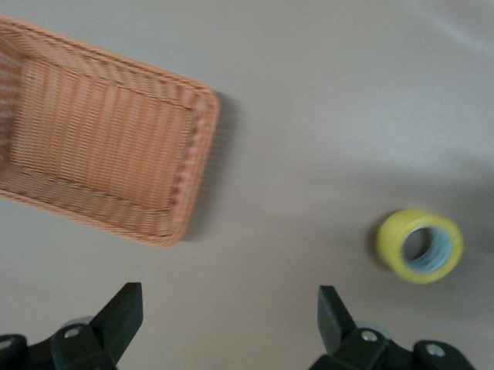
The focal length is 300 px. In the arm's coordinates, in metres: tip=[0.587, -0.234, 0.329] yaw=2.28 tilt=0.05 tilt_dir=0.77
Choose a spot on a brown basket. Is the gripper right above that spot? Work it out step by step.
Brown basket: pixel (106, 131)
Going straight down, the gripper lands at: (242, 197)
Error right in the image ≈ -0.214 m
Error up in the image ≈ 0.113 m
Image right, in the arm's axes = (cos(yaw), sin(yaw)) = (cos(2.28), sin(2.28)) = (-0.651, 0.759)
Image up, in the arm's axes = (-sin(yaw), cos(yaw)) = (-0.759, -0.651)
Move = error right × image right + error up × image up = -0.214 × (-0.651, 0.759) + 0.113 × (-0.759, -0.651) = (0.054, -0.236) m
New position = tip + move = (0.587, -0.234) + (0.054, -0.236) = (0.641, -0.470) m
Distance to move = √(0.054² + (-0.236)²) = 0.242 m
Lined up (within 0.02 m)? 0.242 ≥ 0.02, so no
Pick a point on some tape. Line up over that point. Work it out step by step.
Tape: pixel (429, 267)
Going straight down, the gripper lands at: (242, 197)
Error right in the image ≈ 0.298 m
Error up in the image ≈ -0.115 m
Image right, in the arm's axes = (cos(yaw), sin(yaw)) = (cos(2.28), sin(2.28)) = (-0.651, 0.759)
Image up, in the arm's axes = (-sin(yaw), cos(yaw)) = (-0.759, -0.651)
Move = error right × image right + error up × image up = 0.298 × (-0.651, 0.759) + (-0.115) × (-0.759, -0.651) = (-0.107, 0.301) m
New position = tip + move = (0.587, -0.234) + (-0.107, 0.301) = (0.480, 0.067) m
Distance to move = √((-0.107)² + 0.301²) = 0.319 m
Lined up already (within 0.02 m)? 0.319 ≥ 0.02, so no
